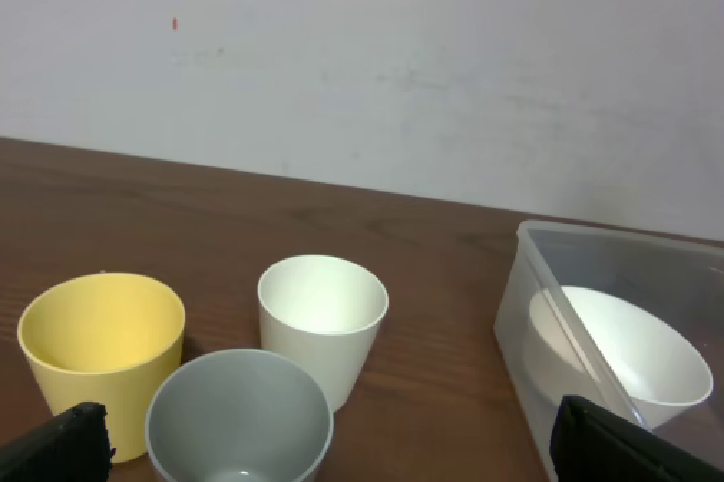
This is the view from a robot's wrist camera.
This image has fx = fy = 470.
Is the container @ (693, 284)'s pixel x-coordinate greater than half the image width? yes
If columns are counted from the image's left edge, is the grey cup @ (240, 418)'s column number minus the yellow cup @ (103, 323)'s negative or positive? positive
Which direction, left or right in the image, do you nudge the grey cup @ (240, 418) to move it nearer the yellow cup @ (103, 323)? left
